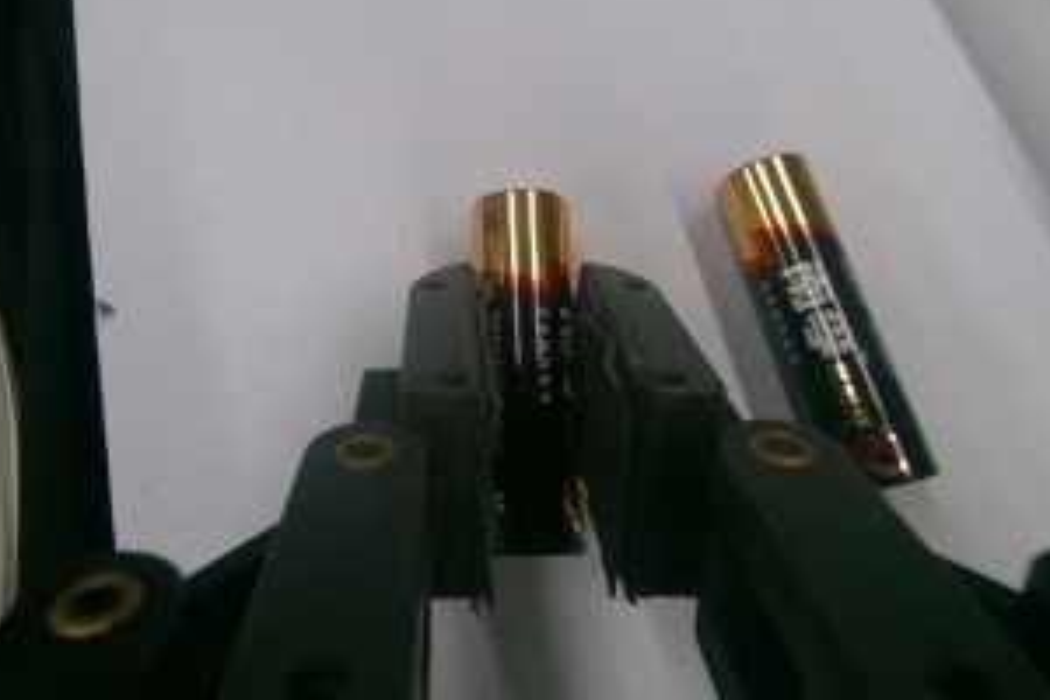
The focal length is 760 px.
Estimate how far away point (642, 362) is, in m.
0.07
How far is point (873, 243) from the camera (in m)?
0.12
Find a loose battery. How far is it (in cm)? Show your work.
Position in the image: (820, 320)
Endpoints: (749, 166), (884, 485)
Size in pixels = sqrt((884 - 749)^2 + (485 - 166)^2) = 346 px
True size: about 4.8 cm
Distance = focal length * true size / size in pixels = 760 * 4.8 / 346 = 10.5 cm
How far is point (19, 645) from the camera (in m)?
0.05
